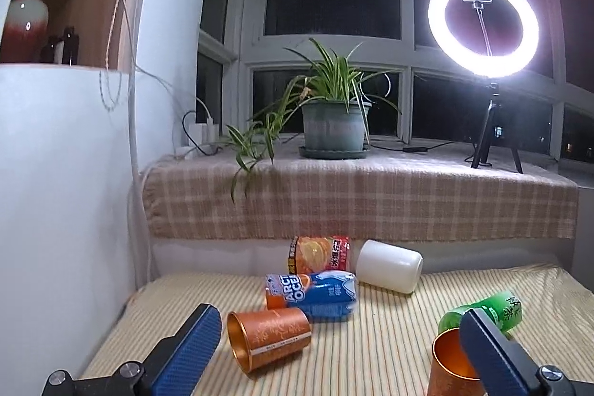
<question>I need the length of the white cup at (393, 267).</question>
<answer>about 102 mm</answer>
